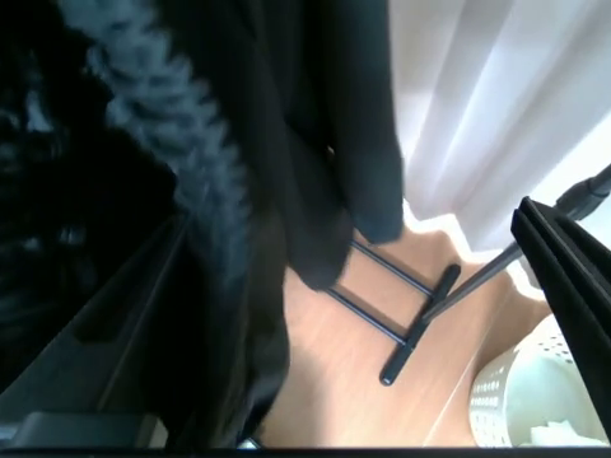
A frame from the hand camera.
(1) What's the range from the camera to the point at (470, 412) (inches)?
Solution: 41.6in
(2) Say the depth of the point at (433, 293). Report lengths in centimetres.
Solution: 119.6cm
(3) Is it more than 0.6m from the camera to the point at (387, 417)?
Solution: Yes
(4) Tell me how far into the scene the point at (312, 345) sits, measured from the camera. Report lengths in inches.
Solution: 46.1in
